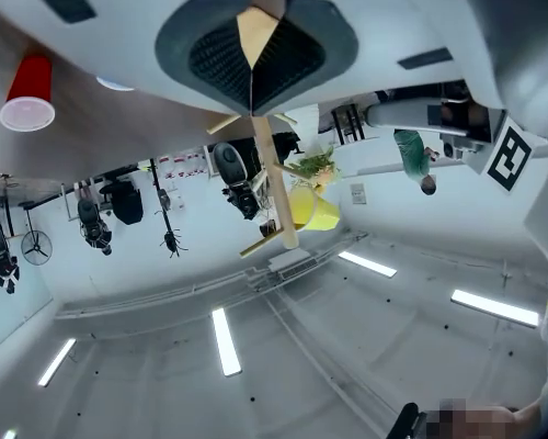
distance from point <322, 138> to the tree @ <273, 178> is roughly 472 centimeters
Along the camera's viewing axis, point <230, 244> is 355 centimeters out.
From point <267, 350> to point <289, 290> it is 136 centimeters.
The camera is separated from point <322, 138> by 421 centimeters.
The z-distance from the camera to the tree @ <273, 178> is 23 centimeters.
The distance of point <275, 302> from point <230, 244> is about 156 centimeters.
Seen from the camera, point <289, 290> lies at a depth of 354 centimeters.
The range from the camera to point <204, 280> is 341 centimeters.
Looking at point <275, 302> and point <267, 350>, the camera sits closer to point <267, 350>.
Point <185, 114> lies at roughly 34 centimeters from the camera.
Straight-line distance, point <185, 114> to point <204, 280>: 372 centimeters.
